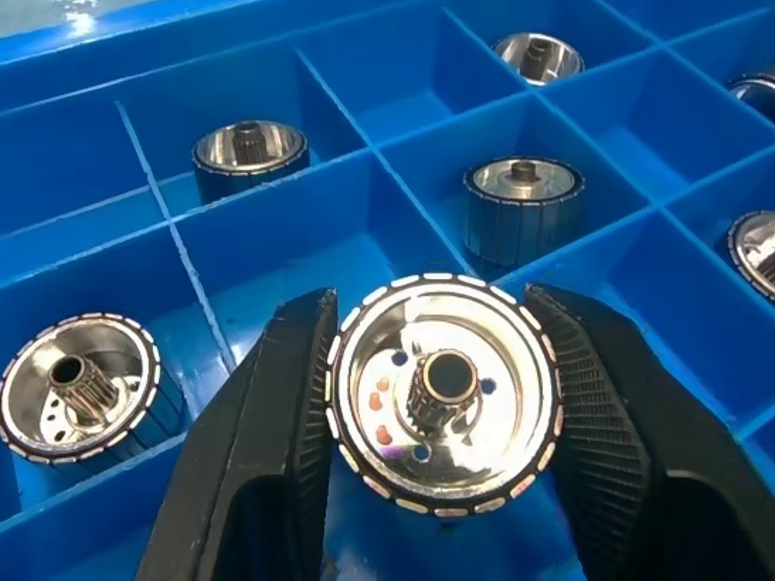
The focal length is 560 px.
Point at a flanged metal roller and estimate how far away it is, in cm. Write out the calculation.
Position in the image: (445, 411)
Endpoints: (444, 274), (444, 516)
Size in pixels = 516 − 274 = 242 px
Physical size ≈ 3.6 cm
Distance from the camera = focal length × physical size ÷ size in pixels = 560 × 3.6 ÷ 242 = 8.3 cm
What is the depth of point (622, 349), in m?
0.08
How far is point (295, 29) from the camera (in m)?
0.17
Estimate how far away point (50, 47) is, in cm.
13.8
